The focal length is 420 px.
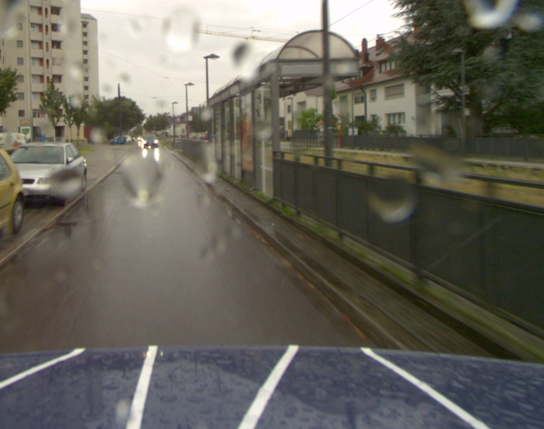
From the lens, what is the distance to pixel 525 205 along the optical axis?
403 inches

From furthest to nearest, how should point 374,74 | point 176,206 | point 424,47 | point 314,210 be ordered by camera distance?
point 374,74 > point 424,47 > point 176,206 > point 314,210

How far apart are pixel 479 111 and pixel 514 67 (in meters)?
4.97

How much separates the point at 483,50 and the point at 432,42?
4.22 meters

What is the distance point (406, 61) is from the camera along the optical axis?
31305 millimetres

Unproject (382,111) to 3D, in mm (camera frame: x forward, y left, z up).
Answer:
(47946, -10833, 11076)

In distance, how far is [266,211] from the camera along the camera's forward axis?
7904 mm

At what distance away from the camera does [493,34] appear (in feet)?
86.1

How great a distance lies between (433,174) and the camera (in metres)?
16.4

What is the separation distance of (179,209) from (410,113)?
38.8 meters

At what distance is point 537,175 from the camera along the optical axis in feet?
46.1

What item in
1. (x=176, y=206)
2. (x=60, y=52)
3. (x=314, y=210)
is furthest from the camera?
(x=60, y=52)

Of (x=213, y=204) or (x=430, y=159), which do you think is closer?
(x=213, y=204)

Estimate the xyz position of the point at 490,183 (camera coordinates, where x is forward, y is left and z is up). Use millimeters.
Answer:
(13976, -5748, 1034)

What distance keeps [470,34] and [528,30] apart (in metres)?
5.68

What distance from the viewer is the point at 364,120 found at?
171 ft

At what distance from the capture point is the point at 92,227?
7.35 meters

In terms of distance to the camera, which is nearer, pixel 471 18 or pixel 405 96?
pixel 471 18

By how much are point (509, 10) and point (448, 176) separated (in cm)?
1535

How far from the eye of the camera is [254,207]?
871cm

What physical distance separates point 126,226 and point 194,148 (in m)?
14.7

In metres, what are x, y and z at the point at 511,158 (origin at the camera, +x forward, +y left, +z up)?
(18.31, -8.29, 2.27)

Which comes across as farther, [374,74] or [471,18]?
[374,74]
